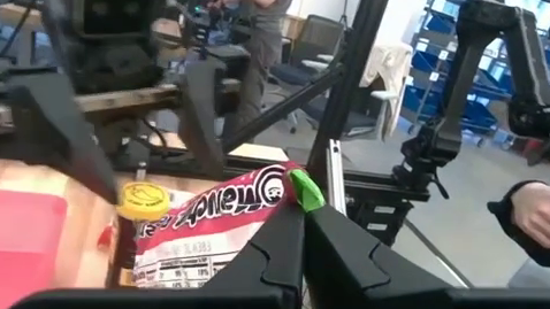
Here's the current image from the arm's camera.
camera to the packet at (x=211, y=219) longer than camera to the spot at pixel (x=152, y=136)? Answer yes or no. No
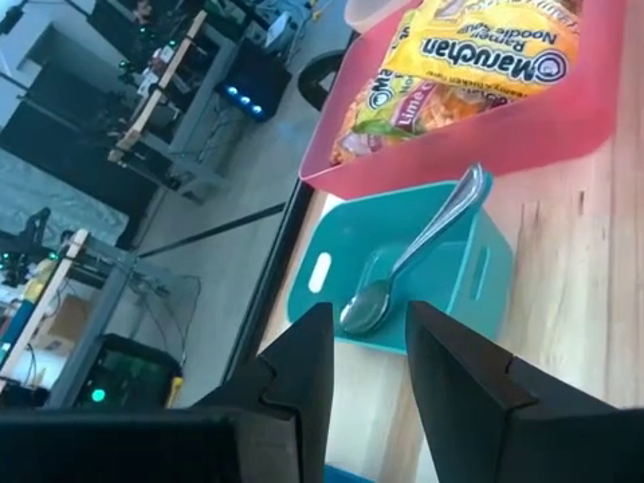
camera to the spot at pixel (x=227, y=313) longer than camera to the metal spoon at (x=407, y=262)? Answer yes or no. Yes
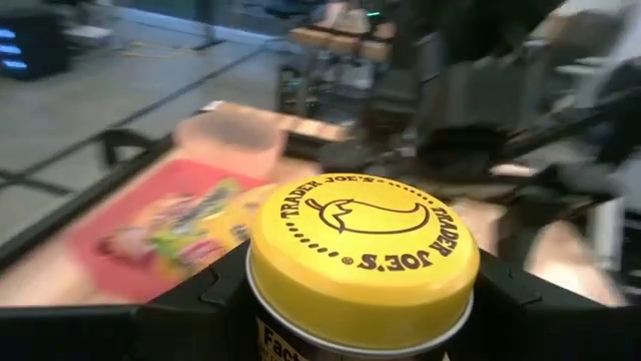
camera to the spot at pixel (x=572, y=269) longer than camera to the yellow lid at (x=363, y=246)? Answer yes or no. Yes
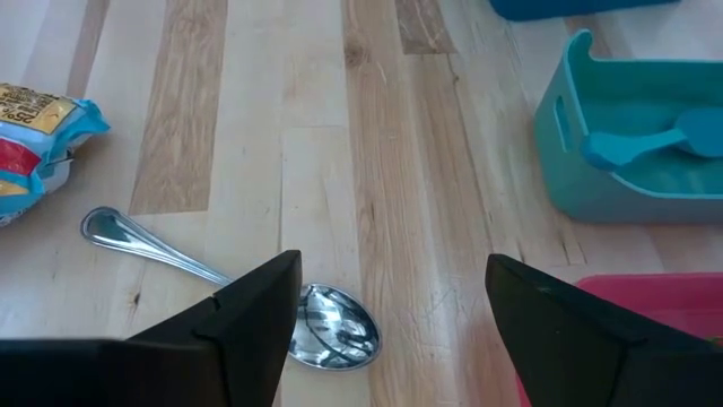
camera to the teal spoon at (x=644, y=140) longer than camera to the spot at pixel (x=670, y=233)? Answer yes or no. No
